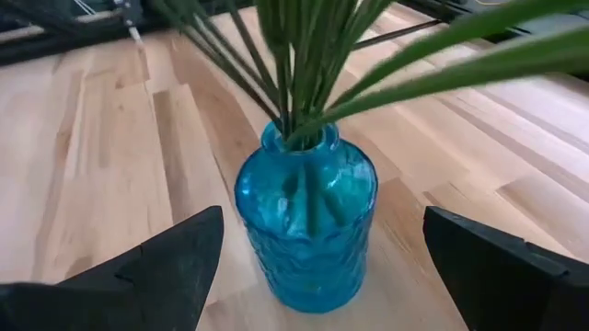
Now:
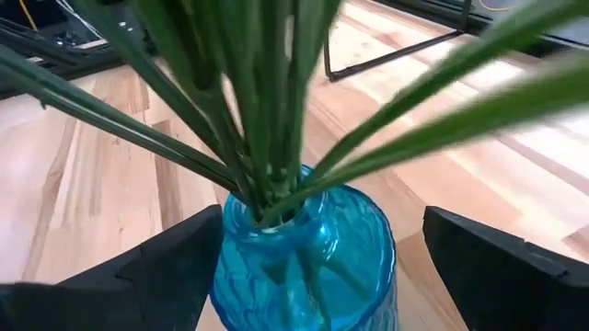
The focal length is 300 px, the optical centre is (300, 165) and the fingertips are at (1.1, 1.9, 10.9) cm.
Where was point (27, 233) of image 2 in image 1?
[42, 186]
